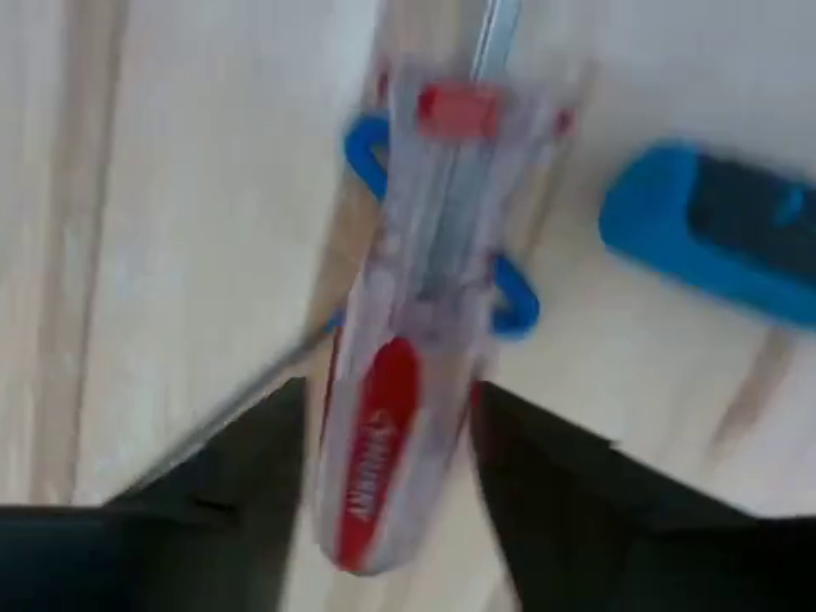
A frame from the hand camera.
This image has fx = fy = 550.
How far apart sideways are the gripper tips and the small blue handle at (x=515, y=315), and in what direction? For the small blue handle at (x=515, y=315): 4.3 centimetres to the right.
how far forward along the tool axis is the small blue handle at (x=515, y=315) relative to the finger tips 5.9 centimetres or so.
